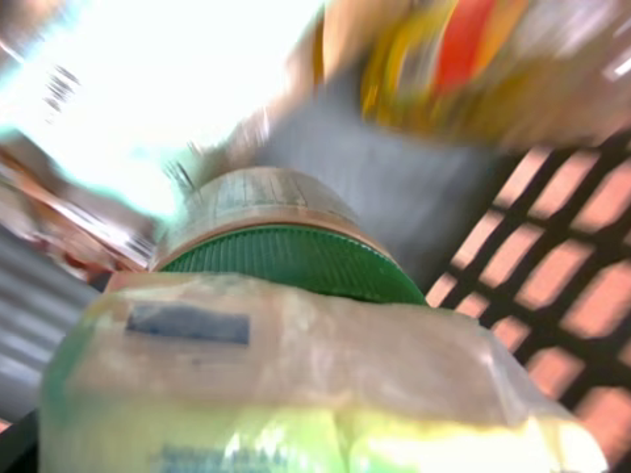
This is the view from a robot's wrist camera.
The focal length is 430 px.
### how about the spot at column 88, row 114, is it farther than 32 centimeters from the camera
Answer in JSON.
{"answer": false}

